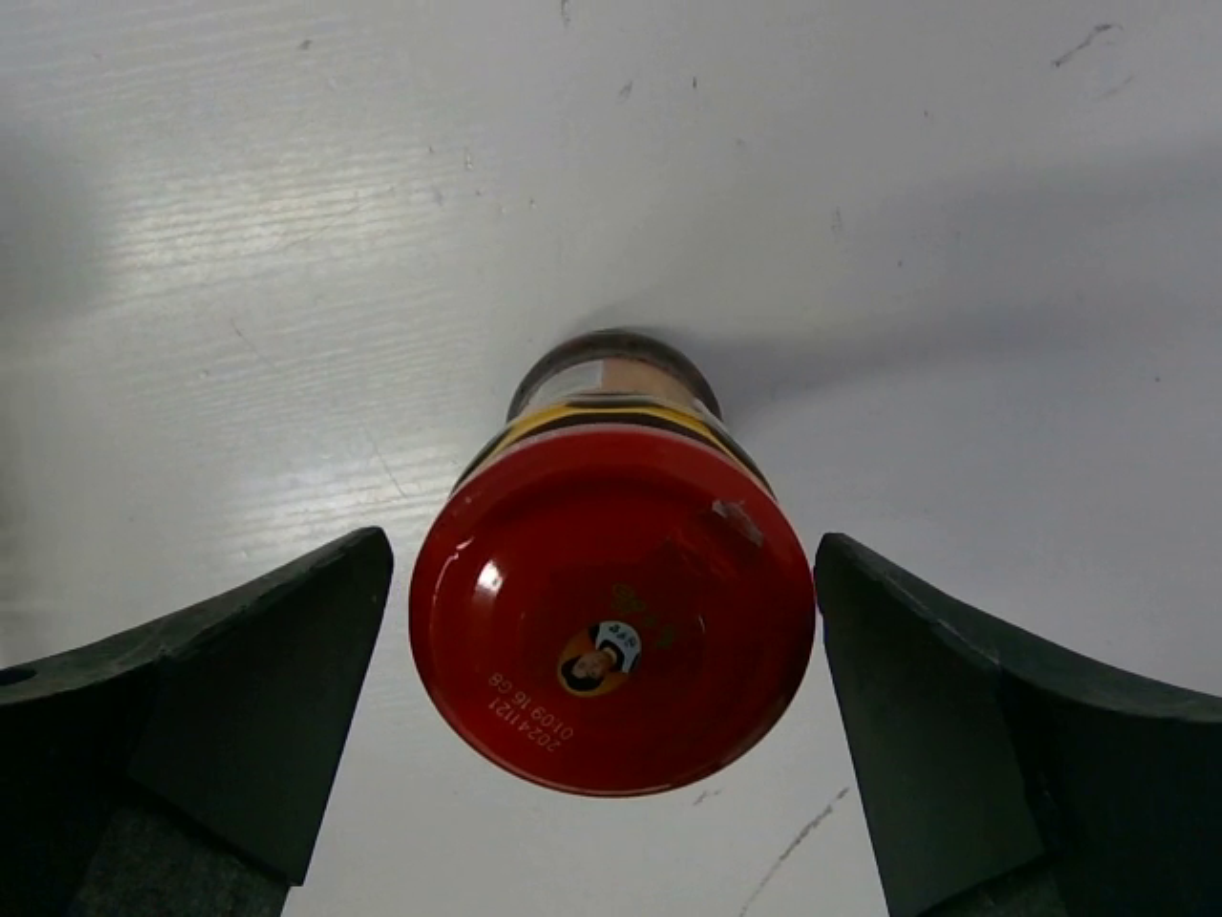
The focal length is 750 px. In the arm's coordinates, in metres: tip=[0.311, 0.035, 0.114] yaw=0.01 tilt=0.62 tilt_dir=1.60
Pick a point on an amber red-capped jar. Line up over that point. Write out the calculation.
Amber red-capped jar: pixel (613, 591)
Going straight down, the gripper lands at: (599, 547)
Error right in the image ≈ 0.004 m
Error up in the image ≈ 0.006 m, after correcting for the viewing angle (in raw pixels, the point is below the landing spot)
Image right, in the arm's axes = (cos(yaw), sin(yaw)) = (cos(0.01), sin(0.01)) = (1.000, 0.010)
Image up, in the arm's axes = (-sin(yaw), cos(yaw)) = (-0.010, 1.000)
Move = error right × image right + error up × image up = 0.004 × (1.000, 0.010) + 0.006 × (-0.010, 1.000) = (0.004, 0.006) m
Goal = tip + move = (0.311, 0.035) + (0.004, 0.006) = (0.315, 0.041) m
Length of the move = √(0.004² + 0.006²) = 0.007 m
Already lined up (within 0.02 m)? 0.007 < 0.02, so yes
